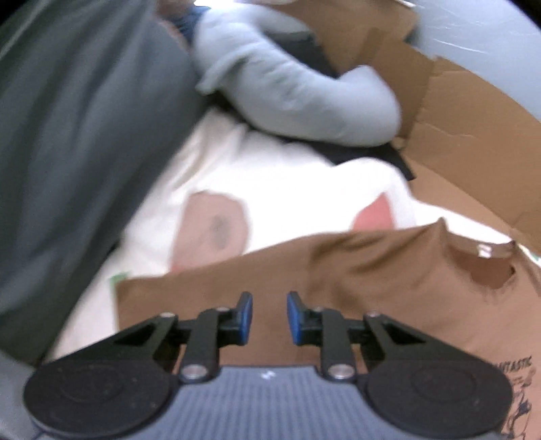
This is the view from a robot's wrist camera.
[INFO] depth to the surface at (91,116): 155mm
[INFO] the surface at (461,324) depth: 210mm
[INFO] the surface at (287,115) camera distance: 225mm
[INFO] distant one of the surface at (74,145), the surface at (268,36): the surface at (268,36)
